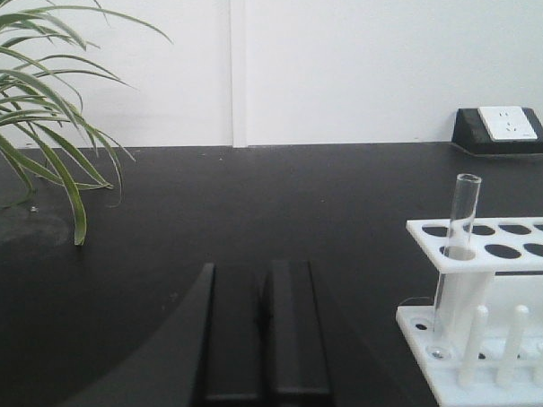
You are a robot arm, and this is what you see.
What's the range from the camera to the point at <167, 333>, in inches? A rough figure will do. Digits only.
3

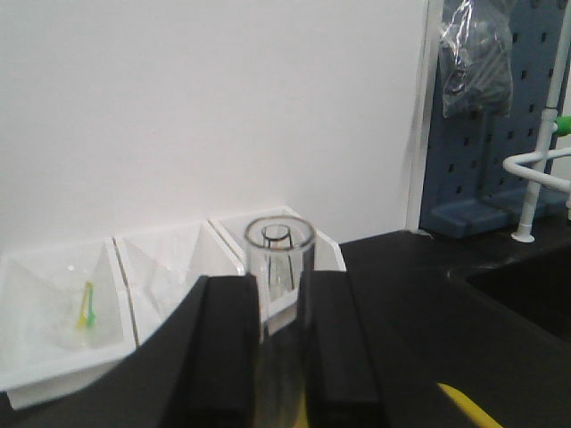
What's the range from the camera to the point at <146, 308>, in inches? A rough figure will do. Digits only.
27

